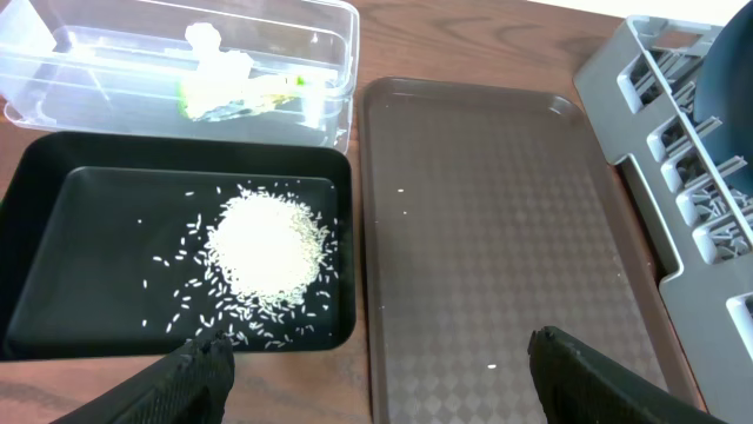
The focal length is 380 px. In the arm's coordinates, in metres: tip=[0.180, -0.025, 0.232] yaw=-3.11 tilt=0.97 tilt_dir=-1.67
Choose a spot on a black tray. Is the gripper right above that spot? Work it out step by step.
Black tray: pixel (98, 210)
Spot straight below the gripper: (317, 398)
Error right in the image: about -0.206 m
Error up in the image: about 0.145 m
Image right, in the arm's axes = (cos(yaw), sin(yaw)) = (cos(-3.11), sin(-3.11)) = (-1.000, -0.032)
Image up, in the arm's axes = (-sin(yaw), cos(yaw)) = (0.032, -1.000)
Move = error right * image right + error up * image up = -0.206 * (-1.000, -0.032) + 0.145 * (0.032, -1.000) = (0.211, -0.138) m
Target = tip + move = (0.180, -0.025) + (0.211, -0.138) = (0.391, -0.163) m
Length of the move = sqrt(0.211^2 + (-0.138)^2) = 0.252 m
Lined up (within 0.02 m)? 0.252 >= 0.02, so no
